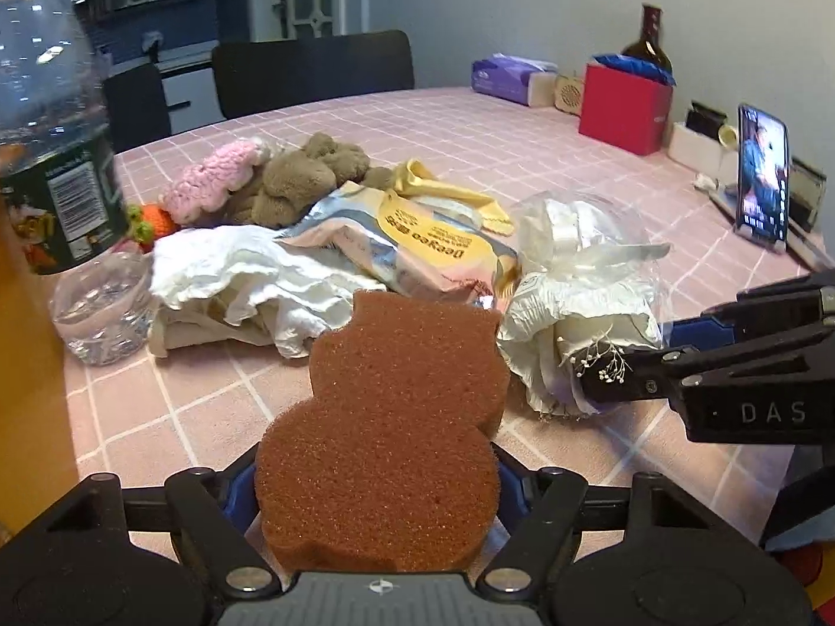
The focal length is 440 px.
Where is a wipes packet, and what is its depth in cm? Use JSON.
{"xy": [426, 242], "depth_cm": 23.1}
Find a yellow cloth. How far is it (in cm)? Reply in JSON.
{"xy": [450, 195], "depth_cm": 32.2}
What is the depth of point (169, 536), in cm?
14.0
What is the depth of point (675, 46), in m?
0.478
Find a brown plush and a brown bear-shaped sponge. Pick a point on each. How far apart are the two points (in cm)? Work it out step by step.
Brown plush: at (308, 177), depth ≈ 25.5 cm
Brown bear-shaped sponge: at (385, 425), depth ≈ 13.2 cm
Offset across the image ≈ 13.5 cm
Depth offset = 25.5 - 13.2 = 12.3 cm
Total distance = √(offset across the image² + depth offset²) = √(13.5² + 12.3²) = 18.3 cm
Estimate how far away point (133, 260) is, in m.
0.199
